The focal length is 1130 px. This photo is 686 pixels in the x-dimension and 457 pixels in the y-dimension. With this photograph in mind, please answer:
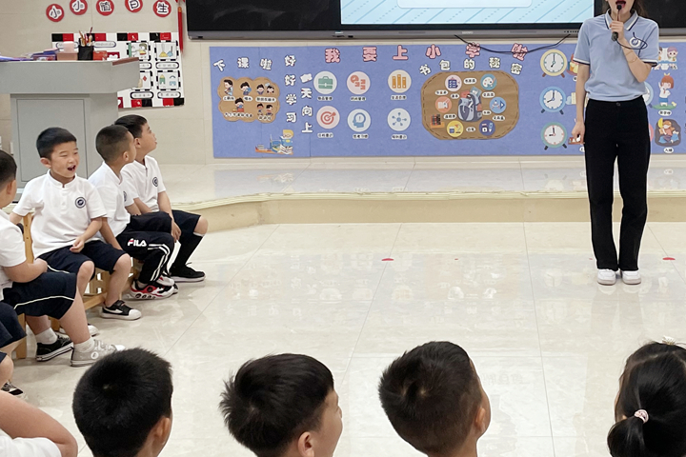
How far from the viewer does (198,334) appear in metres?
4.75

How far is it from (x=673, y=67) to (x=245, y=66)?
298 cm

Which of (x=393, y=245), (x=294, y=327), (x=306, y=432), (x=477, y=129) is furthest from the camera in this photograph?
(x=477, y=129)

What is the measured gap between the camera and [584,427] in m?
3.57

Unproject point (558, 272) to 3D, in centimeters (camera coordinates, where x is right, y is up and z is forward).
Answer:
(107, -22, 554)

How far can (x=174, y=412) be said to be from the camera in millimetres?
3861

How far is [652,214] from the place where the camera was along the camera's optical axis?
6.68 m

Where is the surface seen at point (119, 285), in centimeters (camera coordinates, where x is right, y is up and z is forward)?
(-95, -24, 498)

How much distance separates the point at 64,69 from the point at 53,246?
2.40 meters

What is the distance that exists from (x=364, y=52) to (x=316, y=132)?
0.66m

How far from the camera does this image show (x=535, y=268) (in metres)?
5.64

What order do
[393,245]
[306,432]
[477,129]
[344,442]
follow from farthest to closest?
[477,129] → [393,245] → [344,442] → [306,432]

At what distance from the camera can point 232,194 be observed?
6942mm

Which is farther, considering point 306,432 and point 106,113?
point 106,113

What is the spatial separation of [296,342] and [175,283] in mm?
1214

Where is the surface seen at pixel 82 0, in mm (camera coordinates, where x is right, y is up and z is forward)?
(-1804, 1596, 8065)

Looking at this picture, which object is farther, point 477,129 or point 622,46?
point 477,129

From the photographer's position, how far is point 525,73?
777 centimetres

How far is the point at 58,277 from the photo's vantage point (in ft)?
14.4

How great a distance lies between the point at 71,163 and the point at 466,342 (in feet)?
5.79

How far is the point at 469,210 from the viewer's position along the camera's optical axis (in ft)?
22.3

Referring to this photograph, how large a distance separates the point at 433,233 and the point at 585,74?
154 cm
